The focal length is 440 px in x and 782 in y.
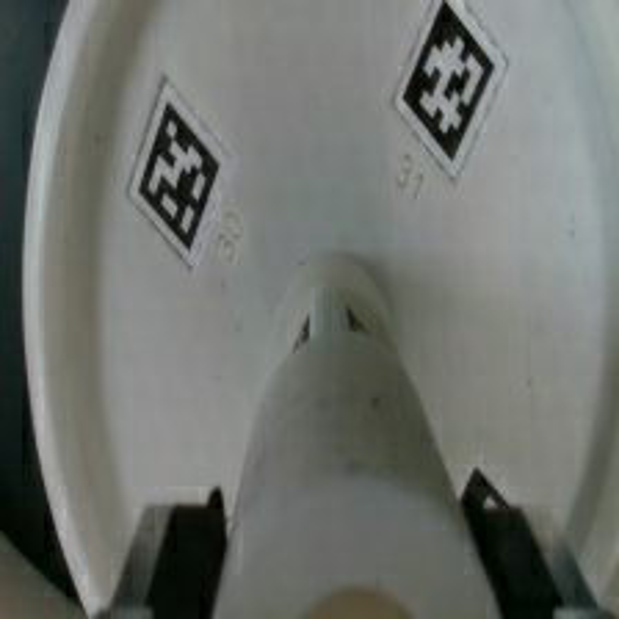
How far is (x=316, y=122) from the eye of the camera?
5.53 inches

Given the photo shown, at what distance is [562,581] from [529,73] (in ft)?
0.299

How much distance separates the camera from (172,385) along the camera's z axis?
0.156 meters

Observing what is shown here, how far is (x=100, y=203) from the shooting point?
148 mm

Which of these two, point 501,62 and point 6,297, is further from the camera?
point 6,297

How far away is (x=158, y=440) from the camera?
159 millimetres

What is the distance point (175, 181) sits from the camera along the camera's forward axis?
5.77 inches

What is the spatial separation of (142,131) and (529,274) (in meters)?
0.129

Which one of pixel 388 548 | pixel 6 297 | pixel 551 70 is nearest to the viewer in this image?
pixel 388 548

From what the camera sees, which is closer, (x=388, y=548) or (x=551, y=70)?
(x=388, y=548)

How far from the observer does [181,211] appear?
0.485 ft

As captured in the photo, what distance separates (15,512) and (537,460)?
0.638 ft

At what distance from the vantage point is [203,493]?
16.1 cm

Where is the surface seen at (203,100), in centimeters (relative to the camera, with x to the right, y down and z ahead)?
(-3.6, -3.7, 14.2)

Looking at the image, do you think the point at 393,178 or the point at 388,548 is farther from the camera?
the point at 393,178

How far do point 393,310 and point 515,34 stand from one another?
6.0cm

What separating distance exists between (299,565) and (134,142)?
0.374 feet

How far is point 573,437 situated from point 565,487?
0.010 metres

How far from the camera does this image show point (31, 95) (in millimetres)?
148

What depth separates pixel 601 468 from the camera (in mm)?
145

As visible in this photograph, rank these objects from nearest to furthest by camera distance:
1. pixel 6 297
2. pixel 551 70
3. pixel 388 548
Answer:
pixel 388 548, pixel 551 70, pixel 6 297

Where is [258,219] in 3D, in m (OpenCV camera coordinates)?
(-0.019, -0.016, 0.146)

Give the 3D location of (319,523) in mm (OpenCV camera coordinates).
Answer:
(1, 18, 62)
